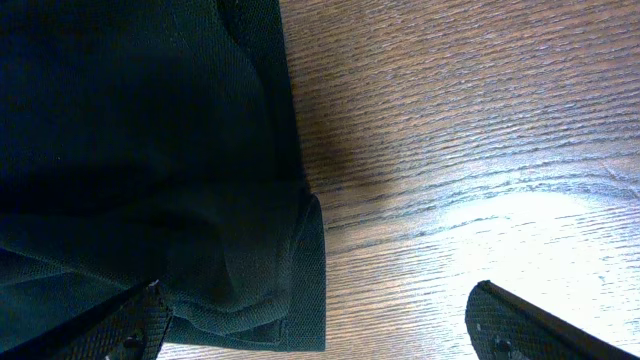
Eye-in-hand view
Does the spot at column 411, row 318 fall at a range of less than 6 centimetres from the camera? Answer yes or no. No
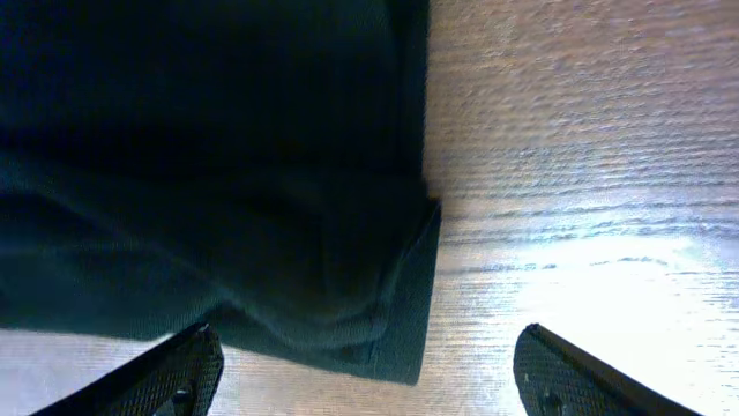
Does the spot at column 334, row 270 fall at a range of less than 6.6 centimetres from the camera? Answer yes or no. No
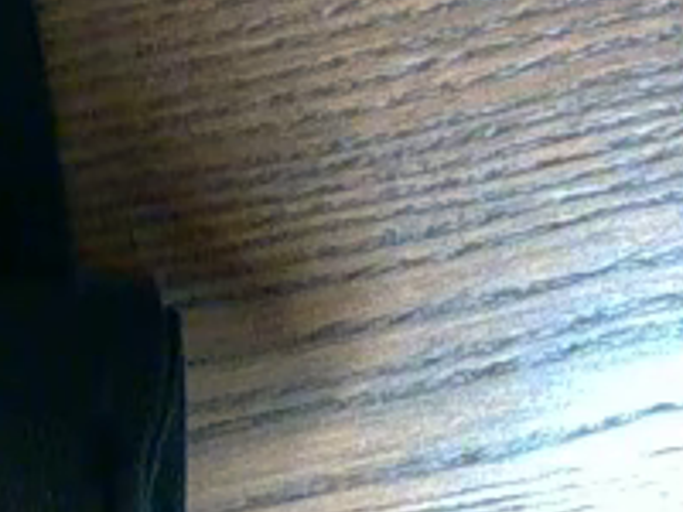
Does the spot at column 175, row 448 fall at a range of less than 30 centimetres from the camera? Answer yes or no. Yes
